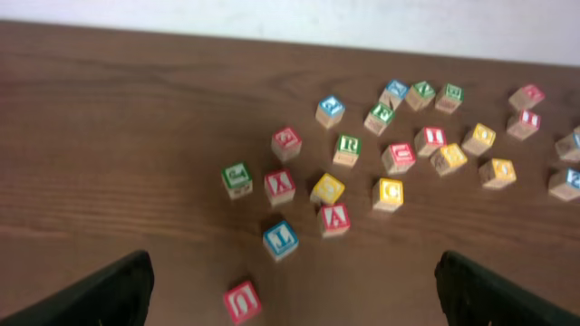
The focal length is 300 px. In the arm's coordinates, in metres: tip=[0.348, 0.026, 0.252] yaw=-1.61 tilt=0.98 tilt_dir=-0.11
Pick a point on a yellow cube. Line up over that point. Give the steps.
Yellow cube: pixel (329, 188)
Going straight down, the gripper lands at: (263, 312)
Error right in the image ≈ 0.072 m
Error up in the image ≈ 0.136 m
Image right, in the arm's axes = (cos(yaw), sin(yaw)) = (cos(-1.61), sin(-1.61)) = (-0.039, -0.999)
Image up, in the arm's axes = (-sin(yaw), cos(yaw)) = (0.999, -0.039)
Move = error right × image right + error up × image up = 0.072 × (-0.039, -0.999) + 0.136 × (0.999, -0.039) = (0.133, -0.077) m
New position = tip + move = (0.348, 0.026) + (0.133, -0.077) = (0.481, -0.051) m
Distance to move = √(0.133² + (-0.077)²) = 0.154 m
Lined up to begin with (within 0.02 m)? 0.154 ≥ 0.02, so no
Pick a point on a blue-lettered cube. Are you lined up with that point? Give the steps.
Blue-lettered cube: pixel (281, 239)
Going straight down, the gripper lands at: (263, 312)
Error right in the image ≈ 0.014 m
Error up in the image ≈ 0.072 m
Image right, in the arm's axes = (cos(yaw), sin(yaw)) = (cos(-1.61), sin(-1.61)) = (-0.039, -0.999)
Image up, in the arm's axes = (-sin(yaw), cos(yaw)) = (0.999, -0.039)
Move = error right × image right + error up × image up = 0.014 × (-0.039, -0.999) + 0.072 × (0.999, -0.039) = (0.071, -0.017) m
New position = tip + move = (0.348, 0.026) + (0.071, -0.017) = (0.419, 0.009) m
Distance to move = √(0.071² + (-0.017)²) = 0.073 m
Lined up (within 0.02 m)? 0.073 ≥ 0.02, so no
